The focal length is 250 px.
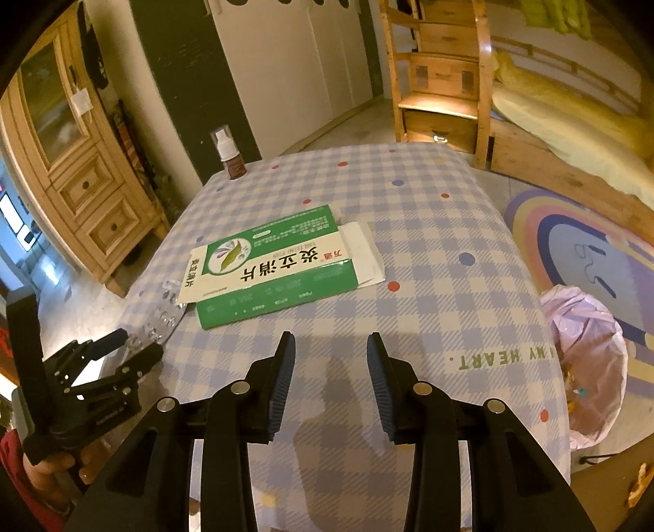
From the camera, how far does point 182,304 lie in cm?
22.0

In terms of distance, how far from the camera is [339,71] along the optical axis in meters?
1.431

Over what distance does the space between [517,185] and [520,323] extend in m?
1.155

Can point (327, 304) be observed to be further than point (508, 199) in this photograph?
No

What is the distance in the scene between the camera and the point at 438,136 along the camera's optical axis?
3.732 feet

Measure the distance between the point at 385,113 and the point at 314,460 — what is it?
2.229 meters

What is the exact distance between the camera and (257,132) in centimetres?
112.6

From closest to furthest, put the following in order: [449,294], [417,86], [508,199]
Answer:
1. [449,294]
2. [508,199]
3. [417,86]

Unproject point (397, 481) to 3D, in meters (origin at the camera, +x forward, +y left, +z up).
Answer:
(0.105, -0.038, -0.115)

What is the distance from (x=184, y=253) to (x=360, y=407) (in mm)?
271

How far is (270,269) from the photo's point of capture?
203mm

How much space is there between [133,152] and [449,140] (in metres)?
1.704

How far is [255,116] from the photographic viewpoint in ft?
3.503

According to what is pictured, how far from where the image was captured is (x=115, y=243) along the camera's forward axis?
2.688 ft

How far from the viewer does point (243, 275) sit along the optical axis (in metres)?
0.205

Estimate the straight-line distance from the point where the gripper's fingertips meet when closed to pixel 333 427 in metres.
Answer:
0.054

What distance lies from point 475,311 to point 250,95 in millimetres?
1348

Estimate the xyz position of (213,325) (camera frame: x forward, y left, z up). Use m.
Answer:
(0.196, 0.099, -0.039)

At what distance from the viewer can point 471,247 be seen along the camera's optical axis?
0.654 feet

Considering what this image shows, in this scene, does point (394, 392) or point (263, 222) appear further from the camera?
point (263, 222)

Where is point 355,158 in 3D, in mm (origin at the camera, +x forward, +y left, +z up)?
(342, -38, 178)

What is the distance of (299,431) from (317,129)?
177.5cm

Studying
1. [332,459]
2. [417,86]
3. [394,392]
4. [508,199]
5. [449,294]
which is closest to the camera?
[394,392]

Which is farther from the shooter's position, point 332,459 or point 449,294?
point 449,294

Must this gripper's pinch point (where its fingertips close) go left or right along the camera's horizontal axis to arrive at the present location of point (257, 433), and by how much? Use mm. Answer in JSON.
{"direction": "left", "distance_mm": 23}

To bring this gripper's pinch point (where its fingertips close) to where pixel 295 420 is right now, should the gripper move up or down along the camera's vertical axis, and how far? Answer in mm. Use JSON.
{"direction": "down", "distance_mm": 53}

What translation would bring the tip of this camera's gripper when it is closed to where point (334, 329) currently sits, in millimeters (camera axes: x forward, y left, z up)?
(48, -2, 0)
